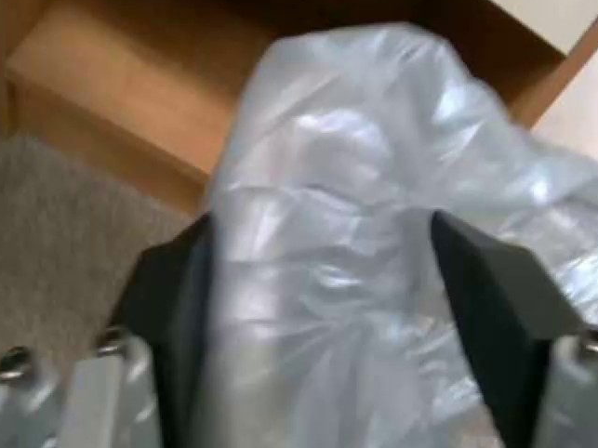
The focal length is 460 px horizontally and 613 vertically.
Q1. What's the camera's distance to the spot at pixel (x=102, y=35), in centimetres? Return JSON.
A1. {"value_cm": 42.0}

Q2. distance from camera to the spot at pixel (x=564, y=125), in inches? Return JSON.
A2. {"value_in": 27.2}

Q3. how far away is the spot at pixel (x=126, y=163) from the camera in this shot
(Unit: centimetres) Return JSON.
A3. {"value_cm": 41.9}

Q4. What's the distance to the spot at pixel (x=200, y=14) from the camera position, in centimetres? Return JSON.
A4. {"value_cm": 49.3}

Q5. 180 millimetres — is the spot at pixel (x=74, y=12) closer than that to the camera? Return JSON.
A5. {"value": false}

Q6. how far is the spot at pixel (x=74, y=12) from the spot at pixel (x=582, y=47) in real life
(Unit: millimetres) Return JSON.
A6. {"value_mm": 411}

